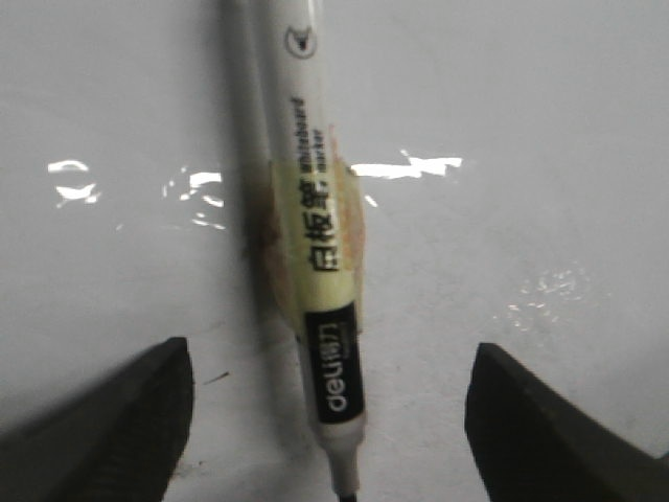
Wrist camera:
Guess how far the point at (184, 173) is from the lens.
about 123 millimeters
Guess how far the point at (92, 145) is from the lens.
about 112 millimeters
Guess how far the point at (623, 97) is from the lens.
about 208 millimeters
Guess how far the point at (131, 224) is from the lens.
about 118 millimeters
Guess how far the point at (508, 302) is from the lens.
about 190 millimeters
